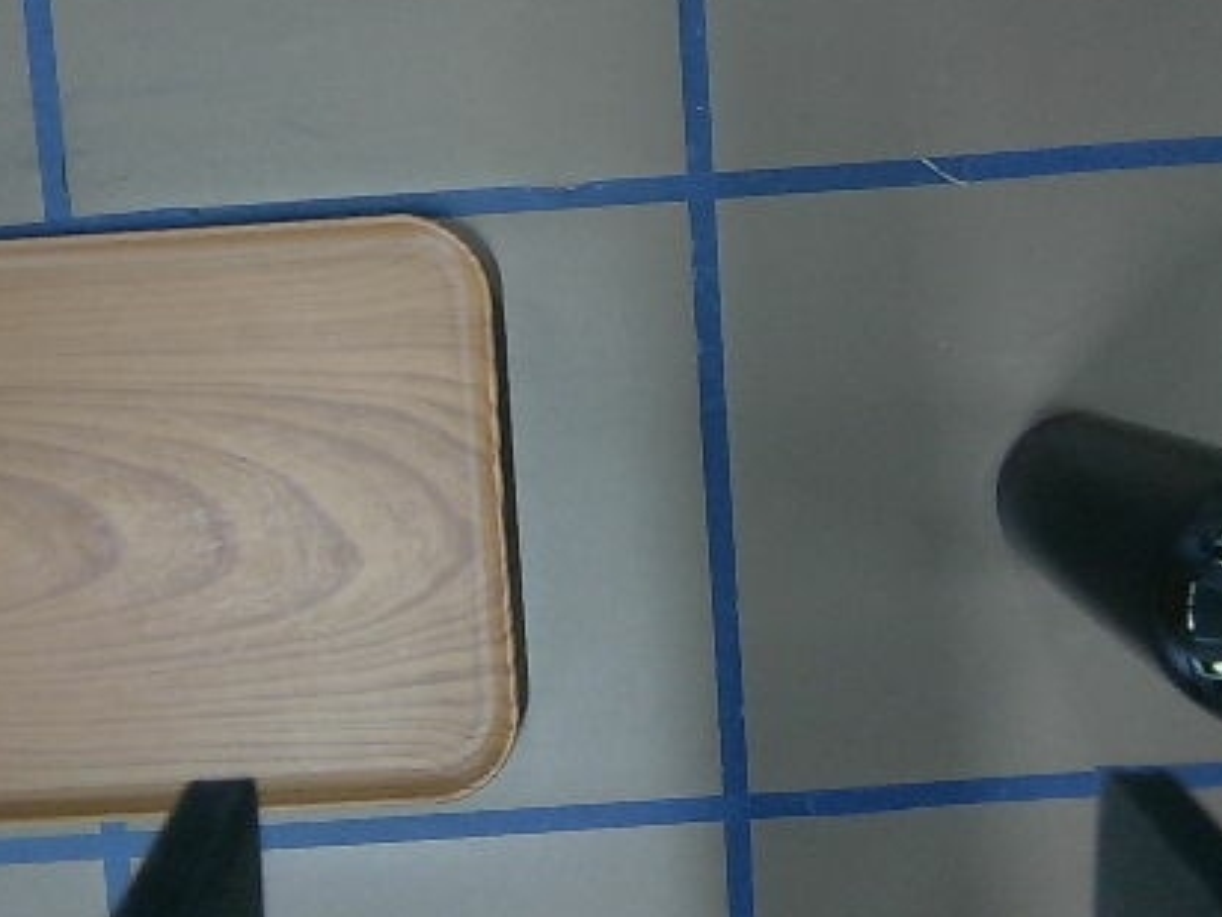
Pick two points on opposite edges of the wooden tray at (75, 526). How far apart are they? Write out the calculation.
Actual span ≈ 22.3 cm
Opposite edges: (80, 240), (113, 812)
Apparent span = √((113 − 80)² + (812 − 240)²) = 573 px
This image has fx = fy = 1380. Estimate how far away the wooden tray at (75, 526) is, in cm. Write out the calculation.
Depth = focal length × actual span ÷ apparent span = 1380 × 22.3 ÷ 573 = 53.7 cm
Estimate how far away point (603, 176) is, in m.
0.52
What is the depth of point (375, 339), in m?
0.52
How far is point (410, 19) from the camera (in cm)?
51.6
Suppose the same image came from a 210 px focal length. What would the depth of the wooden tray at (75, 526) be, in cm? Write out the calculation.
Depth = focal length × actual span ÷ apparent span = 210 × 22.3 ÷ 573 = 8.2 cm
